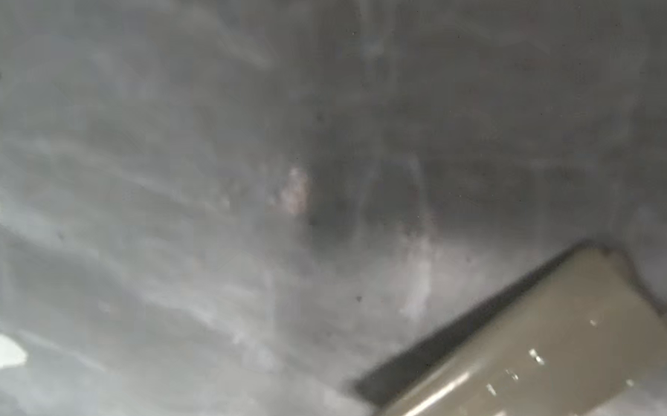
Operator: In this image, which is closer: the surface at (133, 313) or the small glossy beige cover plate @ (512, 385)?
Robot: That would be the small glossy beige cover plate @ (512, 385).
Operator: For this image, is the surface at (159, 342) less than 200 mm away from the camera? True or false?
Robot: True
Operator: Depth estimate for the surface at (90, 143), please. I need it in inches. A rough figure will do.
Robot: Around 3 in.
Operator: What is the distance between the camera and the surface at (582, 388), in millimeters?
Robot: The surface at (582, 388) sits about 71 mm away.
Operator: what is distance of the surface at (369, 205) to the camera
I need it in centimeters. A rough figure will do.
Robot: The depth is 7 cm.
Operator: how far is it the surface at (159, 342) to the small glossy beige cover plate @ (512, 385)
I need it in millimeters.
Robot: About 64 mm, straight-line.
